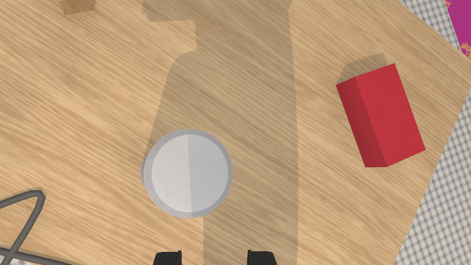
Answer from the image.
Tell me whether the jaws would still fall short of the block at (x=381, y=117) once pushed 0.5m along their axis. Write 1 for yes and 0 for no. -> 0
How far from the tips of my gripper is the can at (x=187, y=173)? (Unit: m) Number only. -> 0.102
Along the gripper's axis, how far is pixel (x=361, y=103) ahead of the jaws? (Unit: m) Number only. -> 0.257
how far ahead of the gripper tips is pixel (x=270, y=237) along its axis
(Unit: m) Number only. -> 0.201
Does the end effector have to travel left to line up with the block at (x=381, y=117)? Write 1 for yes and 0 for no. -> 0
Which way should the end effector shift to line up with pixel (x=270, y=237), left or right? -> right
